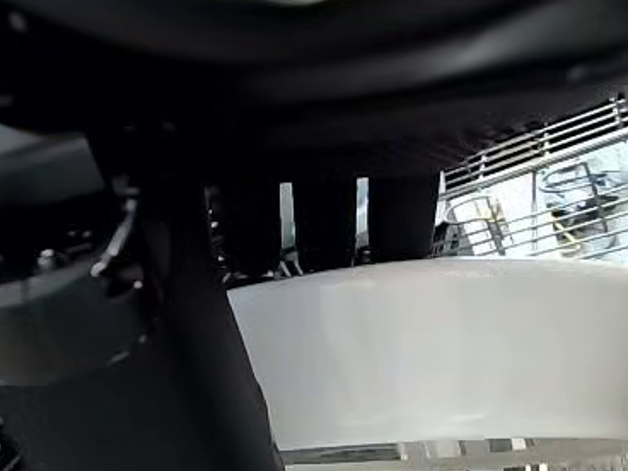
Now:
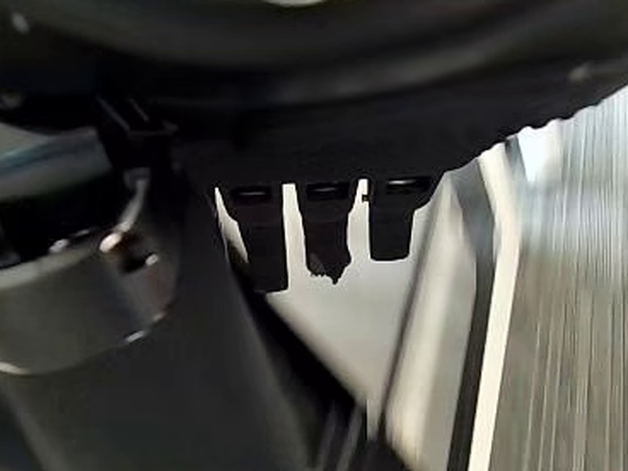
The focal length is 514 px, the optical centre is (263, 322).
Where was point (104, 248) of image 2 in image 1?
moved
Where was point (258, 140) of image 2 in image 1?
on the gripper
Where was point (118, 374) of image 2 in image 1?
on the gripper
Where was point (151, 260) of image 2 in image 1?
on the gripper
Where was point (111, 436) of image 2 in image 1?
on the gripper
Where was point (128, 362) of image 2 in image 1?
on the gripper
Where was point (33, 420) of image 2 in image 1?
on the gripper
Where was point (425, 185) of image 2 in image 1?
on the gripper
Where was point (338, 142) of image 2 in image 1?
on the gripper
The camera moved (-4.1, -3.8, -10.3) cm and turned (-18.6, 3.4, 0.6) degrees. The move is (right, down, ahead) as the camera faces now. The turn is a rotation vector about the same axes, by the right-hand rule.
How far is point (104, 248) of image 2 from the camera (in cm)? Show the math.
Match in image 1: it moved, so can't triangulate
Depth: about 5.7 cm
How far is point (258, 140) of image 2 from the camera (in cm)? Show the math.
Match in image 1: it moves with the camera, so can't triangulate
Depth: about 6.3 cm
